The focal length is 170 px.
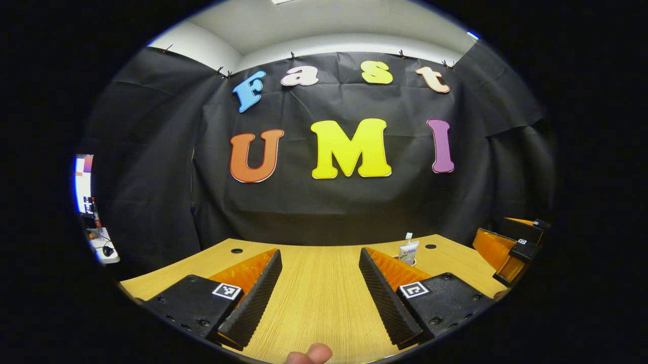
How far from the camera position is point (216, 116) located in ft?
2.189

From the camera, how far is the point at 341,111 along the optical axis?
0.628 metres

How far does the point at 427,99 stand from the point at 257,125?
2.838 feet

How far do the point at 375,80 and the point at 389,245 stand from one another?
0.881 m

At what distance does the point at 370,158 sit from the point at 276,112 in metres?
0.508

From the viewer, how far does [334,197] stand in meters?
0.633

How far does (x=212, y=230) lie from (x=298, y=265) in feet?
1.770

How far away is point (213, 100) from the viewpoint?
26.28 inches

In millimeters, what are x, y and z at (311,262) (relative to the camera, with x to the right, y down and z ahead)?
(-39, 305, 511)

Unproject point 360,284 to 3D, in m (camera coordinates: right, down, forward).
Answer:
(0.101, 0.305, 0.353)

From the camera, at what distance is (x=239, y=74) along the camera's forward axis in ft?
2.324

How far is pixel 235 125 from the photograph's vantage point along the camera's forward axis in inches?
27.35

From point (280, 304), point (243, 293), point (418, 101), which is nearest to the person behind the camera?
point (243, 293)

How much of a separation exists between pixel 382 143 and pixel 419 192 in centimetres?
28.9

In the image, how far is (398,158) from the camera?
2.001ft

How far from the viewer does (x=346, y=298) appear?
299 millimetres

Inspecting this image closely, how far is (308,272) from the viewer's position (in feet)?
1.427

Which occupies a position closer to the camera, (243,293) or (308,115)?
(243,293)

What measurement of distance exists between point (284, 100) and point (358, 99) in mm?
355

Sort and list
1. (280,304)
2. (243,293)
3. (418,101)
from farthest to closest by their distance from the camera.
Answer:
(418,101) → (280,304) → (243,293)

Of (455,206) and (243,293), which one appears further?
(455,206)

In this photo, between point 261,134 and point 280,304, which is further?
point 261,134

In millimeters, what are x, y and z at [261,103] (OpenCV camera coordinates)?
(-313, -481, 691)
